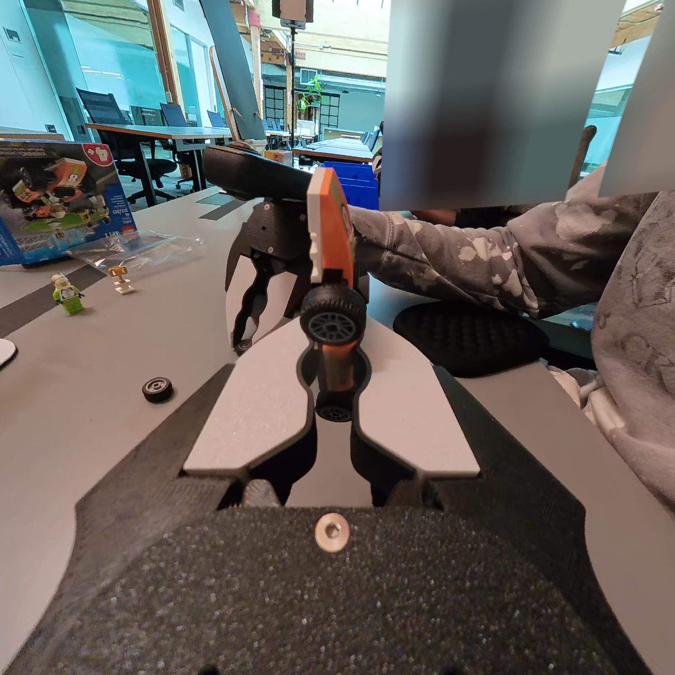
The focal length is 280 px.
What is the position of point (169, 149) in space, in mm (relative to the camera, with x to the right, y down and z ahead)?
(-1614, -1814, 2728)

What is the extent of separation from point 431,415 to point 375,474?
2.2 cm

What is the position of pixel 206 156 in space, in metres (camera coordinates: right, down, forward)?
(-0.087, -0.121, 0.190)

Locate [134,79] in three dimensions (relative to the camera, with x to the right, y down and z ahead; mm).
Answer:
(-3305, -4199, 4618)

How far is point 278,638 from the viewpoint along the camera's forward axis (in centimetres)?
3.8

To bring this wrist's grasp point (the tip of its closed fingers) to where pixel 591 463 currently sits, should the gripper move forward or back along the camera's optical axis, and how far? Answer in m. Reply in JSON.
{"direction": "forward", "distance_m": 0.081}

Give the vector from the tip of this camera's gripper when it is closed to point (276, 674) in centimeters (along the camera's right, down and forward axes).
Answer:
(-0.7, 5.2, -10.8)

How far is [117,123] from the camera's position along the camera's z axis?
287.4cm

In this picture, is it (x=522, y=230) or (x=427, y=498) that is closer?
(x=427, y=498)

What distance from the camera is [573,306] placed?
0.342 metres

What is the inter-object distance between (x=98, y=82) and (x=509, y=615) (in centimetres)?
709.6

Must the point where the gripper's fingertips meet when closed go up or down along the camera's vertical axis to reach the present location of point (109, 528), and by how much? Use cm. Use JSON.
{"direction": "down", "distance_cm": 4.5}

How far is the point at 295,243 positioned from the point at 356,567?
0.249 m

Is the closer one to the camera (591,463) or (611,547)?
(611,547)

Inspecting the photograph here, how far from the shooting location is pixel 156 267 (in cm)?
43.6

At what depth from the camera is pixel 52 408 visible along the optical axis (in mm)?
218

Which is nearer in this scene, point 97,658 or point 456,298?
point 97,658

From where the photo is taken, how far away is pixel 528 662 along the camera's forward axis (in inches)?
1.46

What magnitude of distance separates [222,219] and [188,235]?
6.17 inches

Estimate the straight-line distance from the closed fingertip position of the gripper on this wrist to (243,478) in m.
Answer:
0.093

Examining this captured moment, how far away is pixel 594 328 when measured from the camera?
0.289 m

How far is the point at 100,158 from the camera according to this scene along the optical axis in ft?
1.393

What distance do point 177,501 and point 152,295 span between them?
38.5 cm

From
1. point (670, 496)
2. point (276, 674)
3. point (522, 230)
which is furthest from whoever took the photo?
point (522, 230)

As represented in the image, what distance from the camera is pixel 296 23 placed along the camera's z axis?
7.548 ft

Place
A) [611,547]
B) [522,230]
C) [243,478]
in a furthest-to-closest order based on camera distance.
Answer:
[522,230] → [611,547] → [243,478]

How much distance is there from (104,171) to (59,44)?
651.0cm
